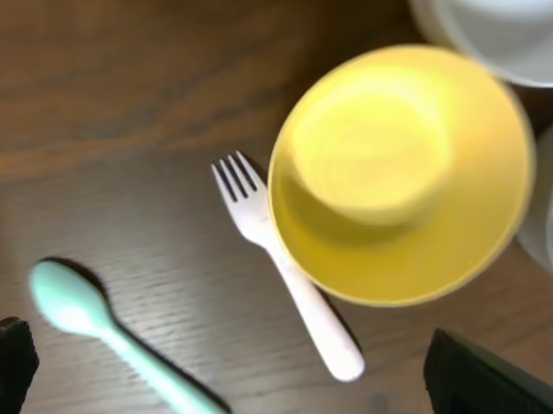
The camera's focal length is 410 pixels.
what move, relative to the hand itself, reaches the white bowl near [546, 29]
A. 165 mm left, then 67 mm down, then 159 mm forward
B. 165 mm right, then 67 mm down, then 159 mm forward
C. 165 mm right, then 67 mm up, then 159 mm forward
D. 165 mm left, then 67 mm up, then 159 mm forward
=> C.
